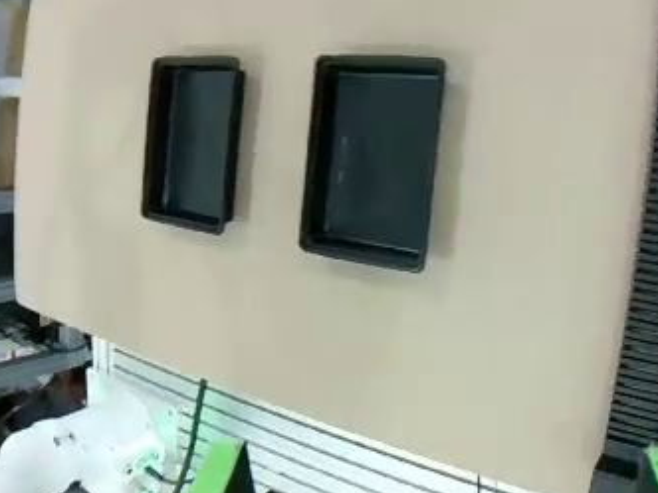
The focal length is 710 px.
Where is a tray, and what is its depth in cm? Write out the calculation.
Pixel: (377, 161)
Opposite edges: (361, 263), (382, 56)
Size in pixels = √((382 − 361)² + (263 − 56)²) = 208 px
Actual size ≈ 19.1 cm
Depth = focal length × actual size ÷ size in pixels = 710 × 19.1 ÷ 208 = 65.2 cm
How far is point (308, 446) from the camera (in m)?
0.928
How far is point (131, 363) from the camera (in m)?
1.077
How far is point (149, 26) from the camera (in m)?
0.796
